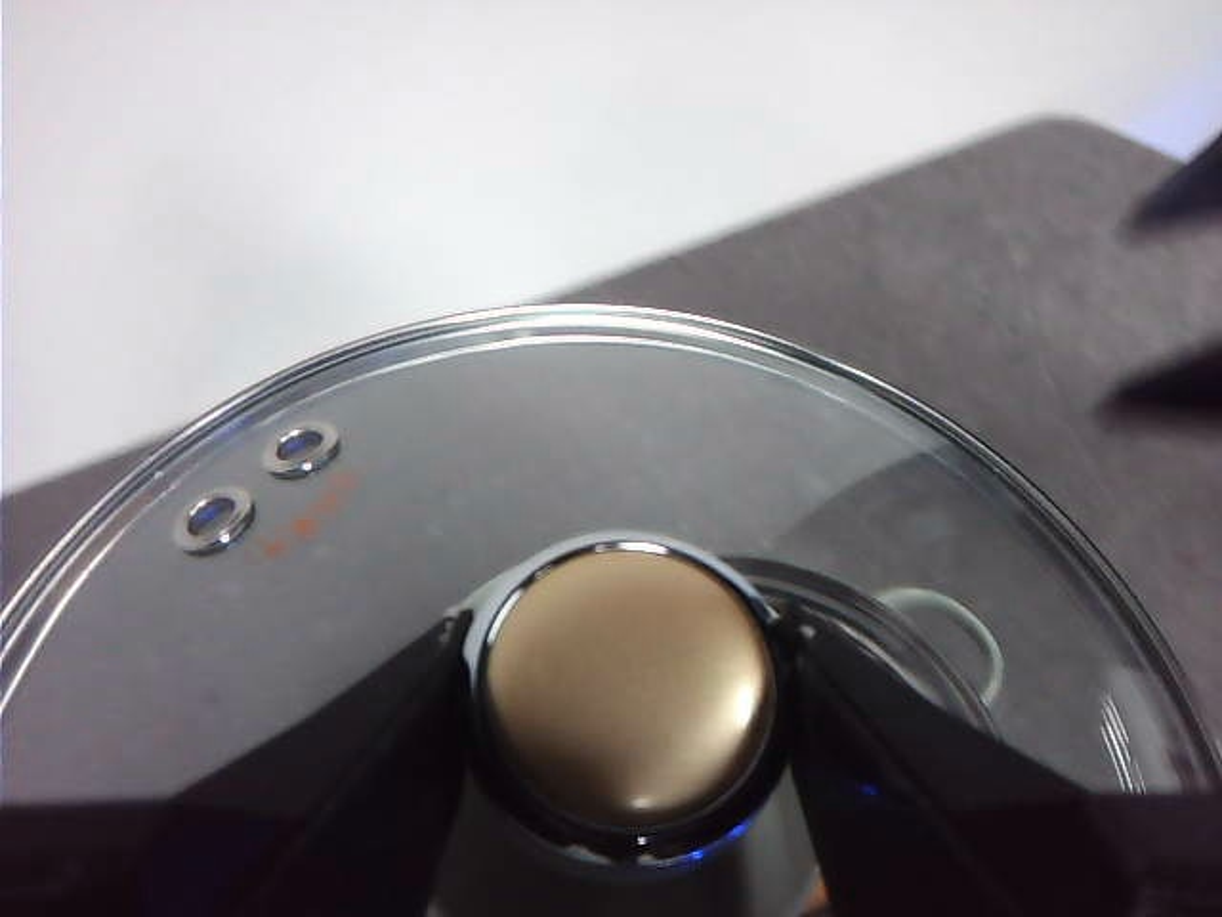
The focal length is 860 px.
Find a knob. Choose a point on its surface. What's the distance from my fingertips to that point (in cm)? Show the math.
Where the fingertips would meet: pixel (625, 635), depth ≈ 13.3 cm
Knob: pixel (627, 700), depth ≈ 11.0 cm
Forward = object depth - fingertip depth = 11.0 - 13.3 = -2.3 cm
Right of the fingertips ≈ 0.0 cm
Down from the fingertips ≈ 0.4 cm
Total distance = √(forward² + right² + down²) = √((-2.3)² + 0.0² + 0.4²) = 2.3 cm
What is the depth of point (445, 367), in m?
0.207
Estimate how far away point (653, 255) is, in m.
0.888
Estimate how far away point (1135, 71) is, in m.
1.050
